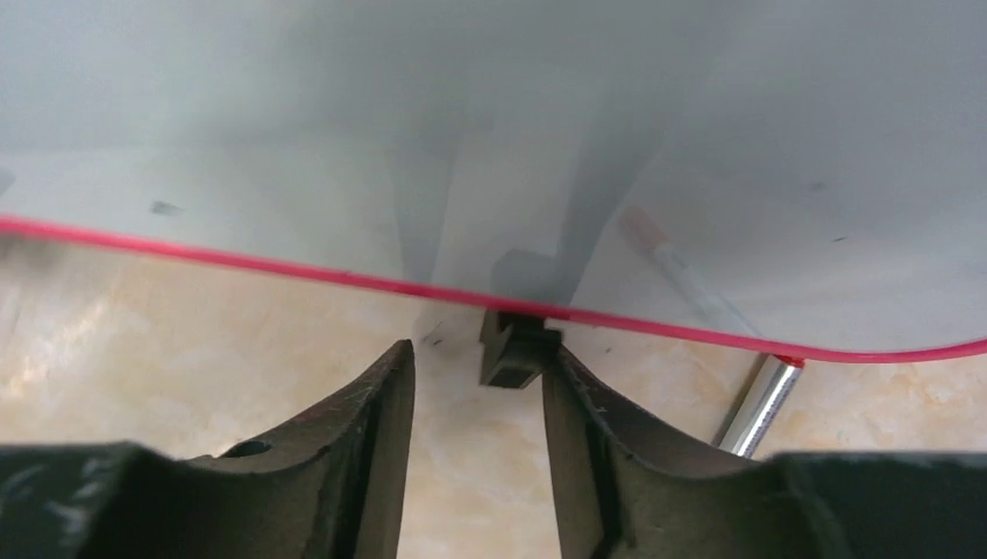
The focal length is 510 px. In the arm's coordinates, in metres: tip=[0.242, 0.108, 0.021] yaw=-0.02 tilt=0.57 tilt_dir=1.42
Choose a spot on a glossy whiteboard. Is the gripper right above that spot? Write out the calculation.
Glossy whiteboard: at (680, 168)
Where the gripper would land: (480, 352)
Gap right in the image ≈ 0.057 m
Gap up in the image ≈ 0.053 m
Image right, in the arm's axes = (cos(yaw), sin(yaw)) = (cos(-0.02), sin(-0.02)) = (1.000, -0.020)
Image up, in the arm's axes = (-sin(yaw), cos(yaw)) = (0.020, 1.000)
Move = gap right * image right + gap up * image up = 0.057 * (1.000, -0.020) + 0.053 * (0.020, 1.000) = (0.058, 0.052) m
Goal = tip + move = (0.242, 0.108) + (0.058, 0.052) = (0.300, 0.160) m
Length of the move = sqrt(0.058^2 + 0.052^2) = 0.078 m
Lined up (within 0.02 m)? 0.078 >= 0.02, so no
